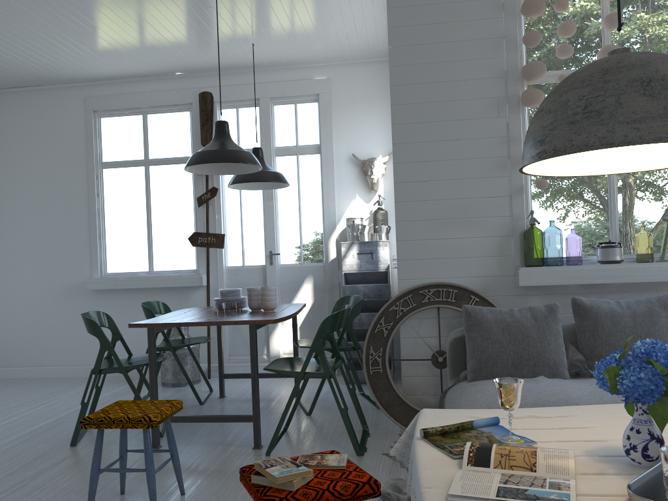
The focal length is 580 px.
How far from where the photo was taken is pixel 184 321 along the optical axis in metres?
4.28

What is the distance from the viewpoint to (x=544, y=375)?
3.60 m

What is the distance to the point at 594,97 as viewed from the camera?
59.9 inches

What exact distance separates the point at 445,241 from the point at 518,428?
7.99 feet

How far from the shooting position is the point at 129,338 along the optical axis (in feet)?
23.5

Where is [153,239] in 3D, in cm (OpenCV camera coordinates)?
(-224, -27, 718)

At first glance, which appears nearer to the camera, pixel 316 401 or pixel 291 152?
pixel 316 401

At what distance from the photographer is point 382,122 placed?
266 inches

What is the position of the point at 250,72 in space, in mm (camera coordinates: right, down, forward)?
(-1000, -2271, 6953)

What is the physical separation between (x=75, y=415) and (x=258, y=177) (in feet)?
9.21

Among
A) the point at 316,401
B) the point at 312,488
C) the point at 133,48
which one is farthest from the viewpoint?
the point at 133,48

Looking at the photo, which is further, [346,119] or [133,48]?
[346,119]

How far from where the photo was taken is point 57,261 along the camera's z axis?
727 cm

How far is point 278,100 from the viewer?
6928 mm

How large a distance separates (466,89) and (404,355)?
2061 mm

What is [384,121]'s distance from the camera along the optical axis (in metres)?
6.76

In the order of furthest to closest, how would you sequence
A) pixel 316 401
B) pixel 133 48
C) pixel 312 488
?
pixel 133 48, pixel 316 401, pixel 312 488

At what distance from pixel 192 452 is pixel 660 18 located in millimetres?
4633

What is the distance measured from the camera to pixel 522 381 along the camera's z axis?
1.86 meters

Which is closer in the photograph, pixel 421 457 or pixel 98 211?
pixel 421 457

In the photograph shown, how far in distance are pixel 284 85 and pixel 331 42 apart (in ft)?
2.98

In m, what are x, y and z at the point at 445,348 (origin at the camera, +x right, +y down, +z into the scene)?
(0.84, 0.66, 4.37)

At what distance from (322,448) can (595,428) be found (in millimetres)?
2435
